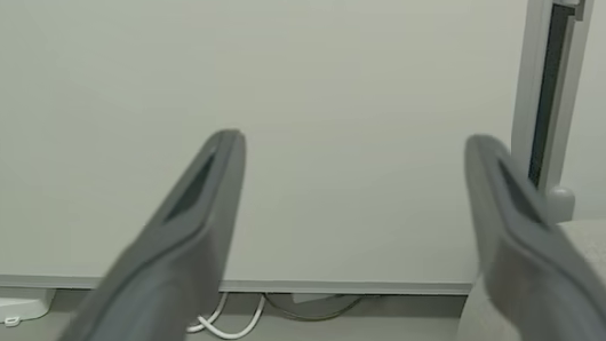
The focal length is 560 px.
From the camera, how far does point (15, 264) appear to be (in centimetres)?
87.1

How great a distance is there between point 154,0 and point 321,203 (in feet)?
1.104

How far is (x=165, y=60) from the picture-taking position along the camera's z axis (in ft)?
2.315

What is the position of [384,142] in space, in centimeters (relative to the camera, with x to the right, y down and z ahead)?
(10.5, -3.7, 72.7)

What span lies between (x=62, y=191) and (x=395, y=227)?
46.0 cm

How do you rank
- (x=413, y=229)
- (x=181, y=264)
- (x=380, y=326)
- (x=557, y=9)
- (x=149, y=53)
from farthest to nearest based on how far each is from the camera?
(x=380, y=326) > (x=413, y=229) > (x=149, y=53) > (x=557, y=9) > (x=181, y=264)

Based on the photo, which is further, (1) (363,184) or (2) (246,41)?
(1) (363,184)

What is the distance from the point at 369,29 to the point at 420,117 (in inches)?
5.20

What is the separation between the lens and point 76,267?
2.827 ft

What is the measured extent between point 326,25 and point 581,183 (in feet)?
1.320

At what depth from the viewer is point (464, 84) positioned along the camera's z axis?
68.1cm

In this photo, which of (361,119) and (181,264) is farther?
(361,119)

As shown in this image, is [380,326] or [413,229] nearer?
[413,229]

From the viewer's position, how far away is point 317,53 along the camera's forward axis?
0.682 m

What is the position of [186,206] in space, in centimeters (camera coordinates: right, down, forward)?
(-1.8, 0.6, 9.2)

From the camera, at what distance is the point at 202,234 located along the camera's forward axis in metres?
0.084

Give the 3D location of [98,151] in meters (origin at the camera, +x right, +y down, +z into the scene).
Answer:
(-0.271, -0.027, 0.772)

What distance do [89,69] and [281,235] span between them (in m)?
0.333

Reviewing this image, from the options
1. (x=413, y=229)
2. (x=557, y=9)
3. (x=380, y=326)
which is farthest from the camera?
(x=380, y=326)

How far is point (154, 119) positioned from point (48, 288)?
14.60 inches

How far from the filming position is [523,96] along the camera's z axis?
2.235ft

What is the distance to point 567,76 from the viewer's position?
0.658m

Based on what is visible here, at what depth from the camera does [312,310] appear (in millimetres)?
888
